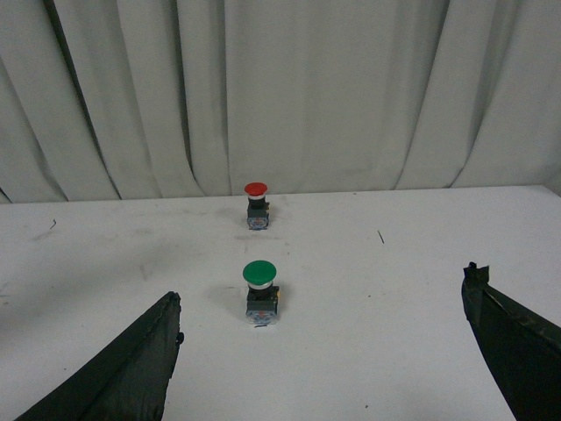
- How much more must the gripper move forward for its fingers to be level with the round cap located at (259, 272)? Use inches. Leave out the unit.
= 9.3
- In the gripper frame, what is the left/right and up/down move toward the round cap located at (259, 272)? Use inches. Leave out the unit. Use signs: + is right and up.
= -1.3, -7.4
